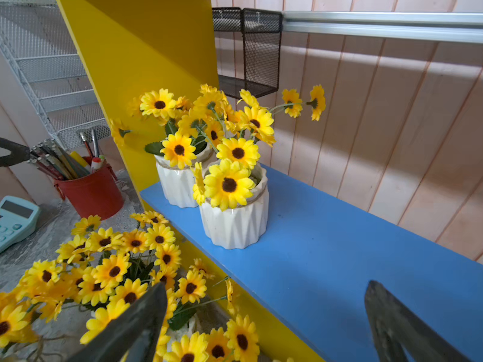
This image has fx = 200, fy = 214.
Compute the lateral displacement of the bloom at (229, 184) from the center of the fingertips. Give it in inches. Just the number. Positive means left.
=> 1.2
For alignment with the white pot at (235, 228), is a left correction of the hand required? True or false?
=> true
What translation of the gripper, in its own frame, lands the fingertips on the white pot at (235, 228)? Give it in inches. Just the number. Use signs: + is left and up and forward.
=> [1.6, -2.7, 5.1]
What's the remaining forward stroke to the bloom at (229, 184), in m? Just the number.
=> 0.076
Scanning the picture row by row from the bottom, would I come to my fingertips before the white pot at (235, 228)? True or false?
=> true
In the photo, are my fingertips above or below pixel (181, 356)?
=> above
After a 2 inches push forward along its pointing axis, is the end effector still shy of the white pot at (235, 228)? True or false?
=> true
